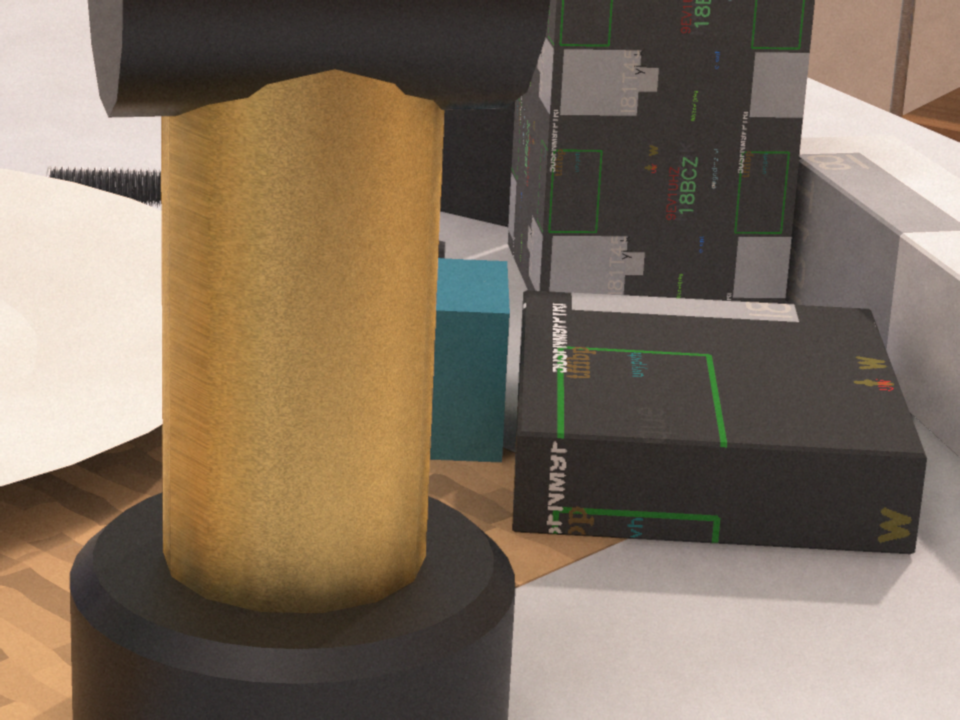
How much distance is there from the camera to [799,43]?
600 mm

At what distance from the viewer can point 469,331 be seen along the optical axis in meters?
0.513

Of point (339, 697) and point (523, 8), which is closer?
point (523, 8)

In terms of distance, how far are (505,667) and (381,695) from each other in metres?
0.033

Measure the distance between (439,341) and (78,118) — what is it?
308 millimetres

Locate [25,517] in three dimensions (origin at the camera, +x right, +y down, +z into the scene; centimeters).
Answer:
(-9.7, 3.4, 48.6)

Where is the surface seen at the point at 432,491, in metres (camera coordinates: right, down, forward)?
(-0.011, 0.029, 0.508)

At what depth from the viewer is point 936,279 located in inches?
21.51

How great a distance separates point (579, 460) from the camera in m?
0.483

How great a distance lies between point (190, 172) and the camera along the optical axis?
356 millimetres

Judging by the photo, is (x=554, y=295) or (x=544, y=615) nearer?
(x=544, y=615)

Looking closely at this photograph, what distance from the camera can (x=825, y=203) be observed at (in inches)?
23.94

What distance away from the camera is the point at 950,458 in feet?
1.773

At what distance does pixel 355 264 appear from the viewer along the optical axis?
35.7 centimetres

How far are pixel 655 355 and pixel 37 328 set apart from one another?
162 millimetres

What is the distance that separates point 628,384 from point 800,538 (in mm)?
53

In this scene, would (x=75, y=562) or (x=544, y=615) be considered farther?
(x=544, y=615)
